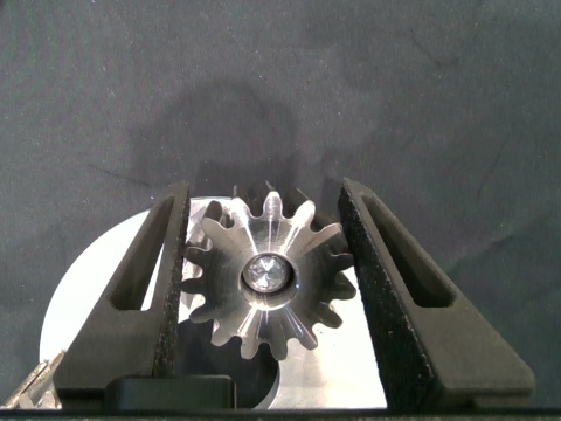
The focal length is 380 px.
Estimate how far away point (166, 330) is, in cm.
7.7
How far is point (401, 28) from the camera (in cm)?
13.1
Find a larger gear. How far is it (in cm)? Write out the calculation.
Position in the image: (267, 278)
Opposite edges: (266, 341), (271, 191)
Apparent span = √((271 - 266)² + (341 - 191)²) = 150 px
True span ≈ 4.4 cm
Depth = focal length · true span / apparent span = 380 · 4.4 / 150 = 11.1 cm
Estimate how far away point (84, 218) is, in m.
0.145
